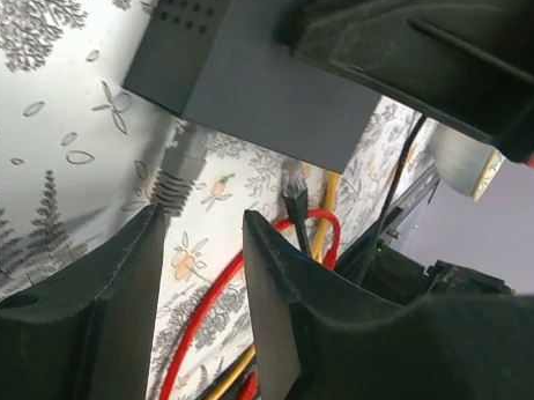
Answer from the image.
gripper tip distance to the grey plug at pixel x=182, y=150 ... 1 inch
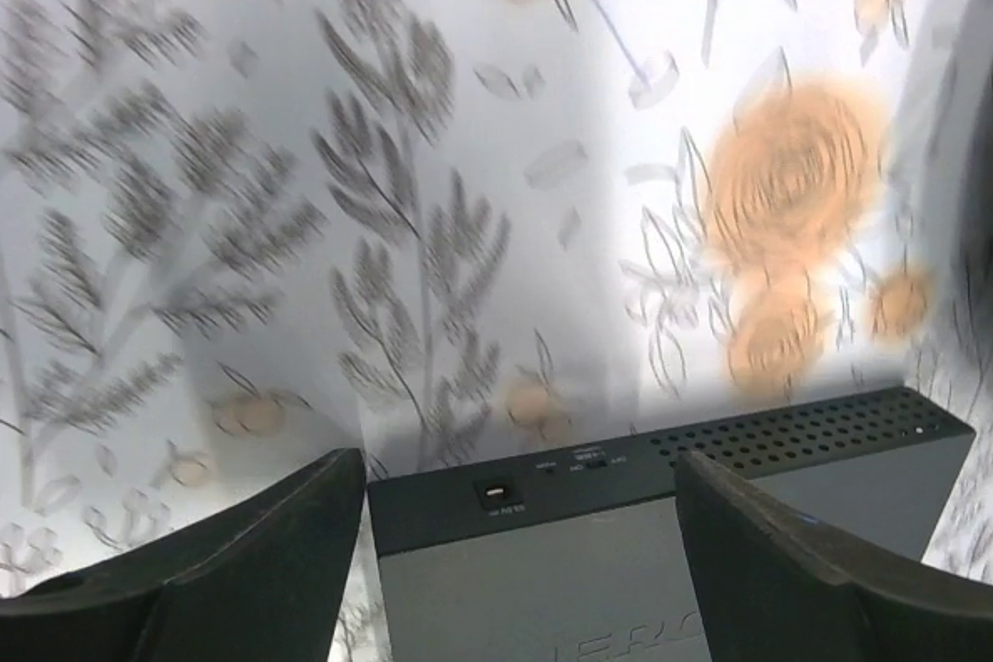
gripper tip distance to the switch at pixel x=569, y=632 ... 2 inches
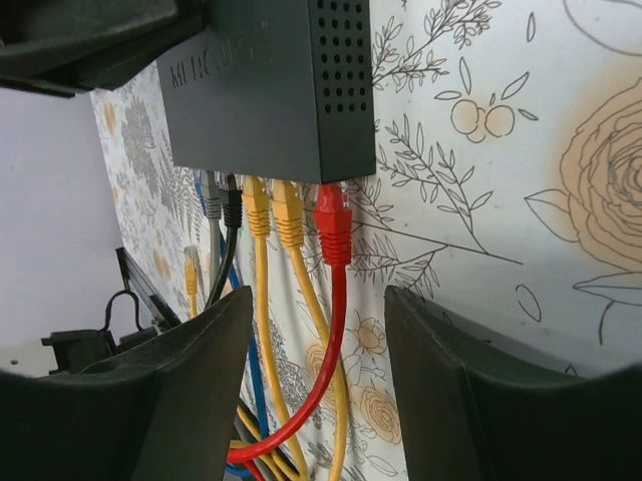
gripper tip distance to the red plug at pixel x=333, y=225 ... 1 inch
